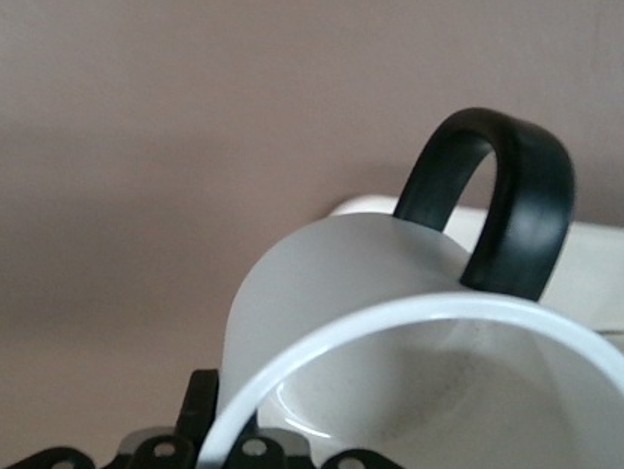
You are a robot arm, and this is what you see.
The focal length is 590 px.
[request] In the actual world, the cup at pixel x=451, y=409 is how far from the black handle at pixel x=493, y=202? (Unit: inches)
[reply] 4 in.
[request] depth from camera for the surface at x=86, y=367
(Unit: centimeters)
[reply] 38 cm.
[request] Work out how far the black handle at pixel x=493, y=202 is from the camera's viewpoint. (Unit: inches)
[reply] 5 in.
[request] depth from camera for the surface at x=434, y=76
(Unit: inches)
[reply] 14 in.
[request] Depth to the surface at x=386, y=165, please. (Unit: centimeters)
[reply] 36 cm.
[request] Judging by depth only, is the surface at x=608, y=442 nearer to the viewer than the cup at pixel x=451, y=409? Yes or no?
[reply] Yes.
